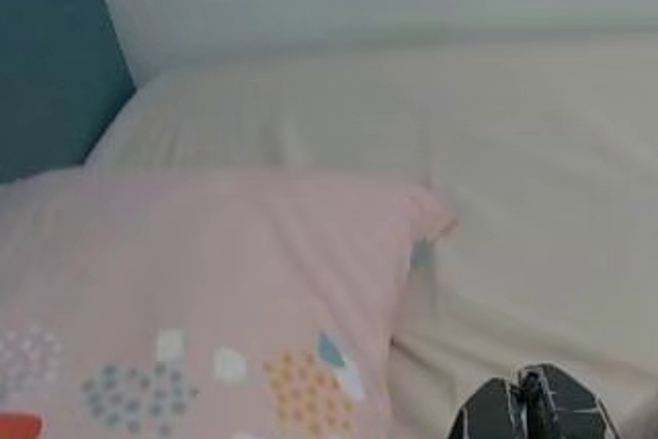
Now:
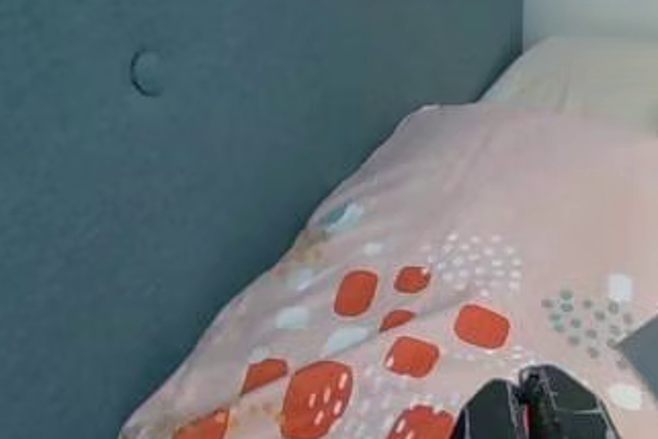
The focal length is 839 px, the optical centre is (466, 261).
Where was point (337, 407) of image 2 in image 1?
out of view
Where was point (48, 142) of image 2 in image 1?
out of view
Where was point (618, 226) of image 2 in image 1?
[174, 278]
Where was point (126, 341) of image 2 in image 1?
out of view
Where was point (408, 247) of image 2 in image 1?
out of view
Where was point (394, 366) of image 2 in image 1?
out of view
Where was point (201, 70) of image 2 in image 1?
out of view
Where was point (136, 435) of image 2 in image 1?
out of view
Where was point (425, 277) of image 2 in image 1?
out of view
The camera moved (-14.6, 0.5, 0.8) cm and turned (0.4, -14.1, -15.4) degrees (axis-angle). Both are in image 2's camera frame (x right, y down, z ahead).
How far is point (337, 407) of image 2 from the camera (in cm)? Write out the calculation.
Match in image 1: out of view, so can't triangulate
Depth ≈ 41.5 cm
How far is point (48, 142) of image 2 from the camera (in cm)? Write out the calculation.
Match in image 1: out of view, so can't triangulate
Depth ≈ 37.8 cm
